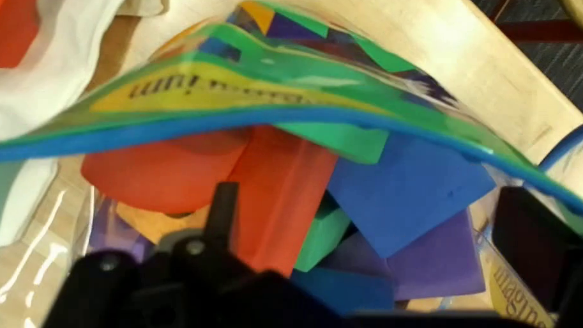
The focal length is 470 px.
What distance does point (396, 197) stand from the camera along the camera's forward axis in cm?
25.5

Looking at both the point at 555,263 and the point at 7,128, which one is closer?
the point at 555,263

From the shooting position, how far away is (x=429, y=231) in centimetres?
28.0

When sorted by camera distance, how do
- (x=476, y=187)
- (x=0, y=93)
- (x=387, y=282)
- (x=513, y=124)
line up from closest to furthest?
(x=476, y=187) < (x=387, y=282) < (x=0, y=93) < (x=513, y=124)

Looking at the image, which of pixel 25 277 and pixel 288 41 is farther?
pixel 25 277

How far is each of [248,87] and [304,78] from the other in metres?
0.023

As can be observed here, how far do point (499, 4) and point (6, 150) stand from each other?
1.412m

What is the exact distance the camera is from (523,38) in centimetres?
102.6

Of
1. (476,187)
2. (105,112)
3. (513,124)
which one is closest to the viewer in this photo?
(105,112)

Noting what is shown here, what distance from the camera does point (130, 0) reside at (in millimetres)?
347

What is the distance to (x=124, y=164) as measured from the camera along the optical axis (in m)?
0.196

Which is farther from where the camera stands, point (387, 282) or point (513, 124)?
point (513, 124)

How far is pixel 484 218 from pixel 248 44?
0.326 metres

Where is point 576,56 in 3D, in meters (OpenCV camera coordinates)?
(0.860, -0.324, 1.419)

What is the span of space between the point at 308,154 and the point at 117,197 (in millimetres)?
88

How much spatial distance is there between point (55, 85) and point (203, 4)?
0.129m

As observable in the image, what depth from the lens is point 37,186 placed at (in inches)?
16.06

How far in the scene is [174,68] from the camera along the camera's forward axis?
14.1cm

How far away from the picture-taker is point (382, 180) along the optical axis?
0.838 ft

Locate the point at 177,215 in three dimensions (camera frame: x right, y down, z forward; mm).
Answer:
(-65, 30, 268)

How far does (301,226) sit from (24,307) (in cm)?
36.0

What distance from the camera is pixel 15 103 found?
1.140ft

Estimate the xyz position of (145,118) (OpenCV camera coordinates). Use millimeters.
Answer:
(-36, -11, 116)
